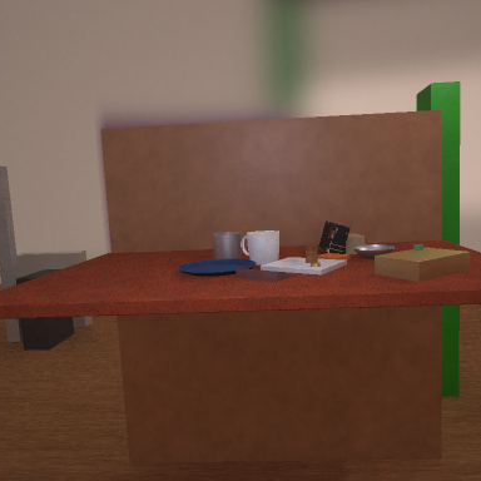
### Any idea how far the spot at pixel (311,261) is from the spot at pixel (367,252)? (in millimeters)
approximately 175 millimetres

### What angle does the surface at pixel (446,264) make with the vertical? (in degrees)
approximately 0 deg

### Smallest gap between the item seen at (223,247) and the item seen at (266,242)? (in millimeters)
approximately 59 millimetres

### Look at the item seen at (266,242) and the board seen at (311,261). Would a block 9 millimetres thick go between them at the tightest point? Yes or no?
yes

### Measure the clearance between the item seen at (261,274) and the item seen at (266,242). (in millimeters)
approximately 102 millimetres

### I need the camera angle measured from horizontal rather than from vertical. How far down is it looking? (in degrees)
approximately 6 deg

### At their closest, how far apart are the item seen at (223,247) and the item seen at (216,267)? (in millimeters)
approximately 82 millimetres

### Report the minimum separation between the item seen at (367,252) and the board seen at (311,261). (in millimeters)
approximately 75 millimetres

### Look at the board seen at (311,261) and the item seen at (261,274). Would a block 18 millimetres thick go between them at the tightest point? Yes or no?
yes

